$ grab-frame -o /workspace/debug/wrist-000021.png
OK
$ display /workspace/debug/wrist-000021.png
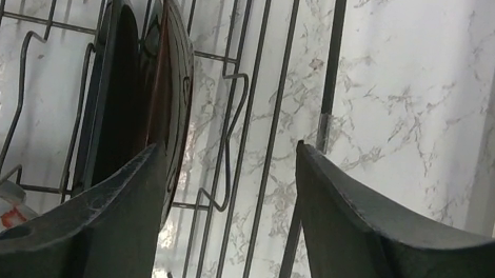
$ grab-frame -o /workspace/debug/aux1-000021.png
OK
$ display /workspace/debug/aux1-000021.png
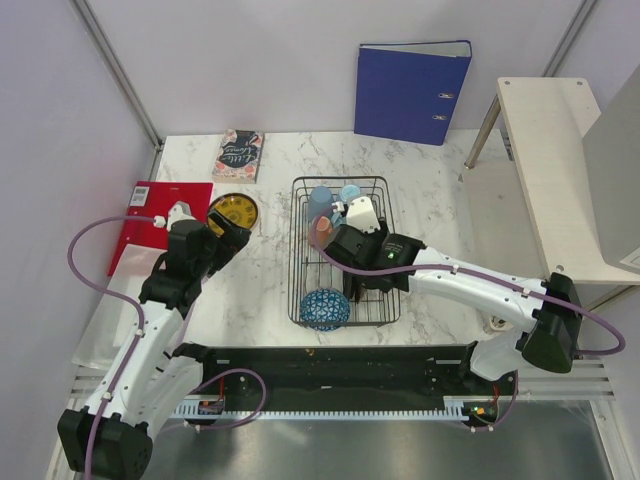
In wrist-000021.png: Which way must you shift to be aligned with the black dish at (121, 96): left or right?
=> left
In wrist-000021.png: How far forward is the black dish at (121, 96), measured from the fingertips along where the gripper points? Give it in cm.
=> approx. 3 centimetres
